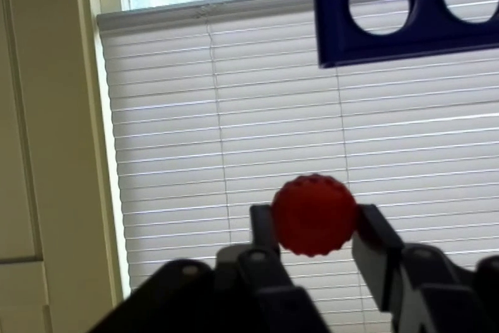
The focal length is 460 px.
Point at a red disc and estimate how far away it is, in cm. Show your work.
Pixel: (315, 202)
Opposite edges: (272, 215), (355, 215)
Span in pixels = 355 - 272 = 83 px
Physical span ≈ 2.8 cm
Depth = focal length × physical span / span in pixels = 460 × 2.8 / 83 = 15.5 cm
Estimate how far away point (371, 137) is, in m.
0.75
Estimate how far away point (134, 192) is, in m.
0.80
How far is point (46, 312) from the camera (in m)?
0.82
